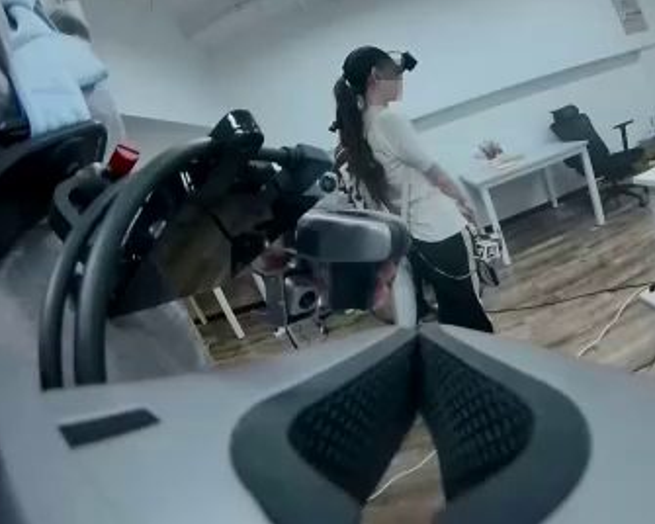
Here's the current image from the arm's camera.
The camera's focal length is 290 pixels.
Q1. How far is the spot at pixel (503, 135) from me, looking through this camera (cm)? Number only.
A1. 237.3

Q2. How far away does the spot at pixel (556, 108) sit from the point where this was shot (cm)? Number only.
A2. 210.7

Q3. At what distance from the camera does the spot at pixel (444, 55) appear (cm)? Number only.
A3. 223.6

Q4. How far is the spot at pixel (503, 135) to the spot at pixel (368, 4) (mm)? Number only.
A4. 1968

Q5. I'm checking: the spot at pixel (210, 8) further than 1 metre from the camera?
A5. yes

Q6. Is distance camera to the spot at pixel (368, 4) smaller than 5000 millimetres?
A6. yes

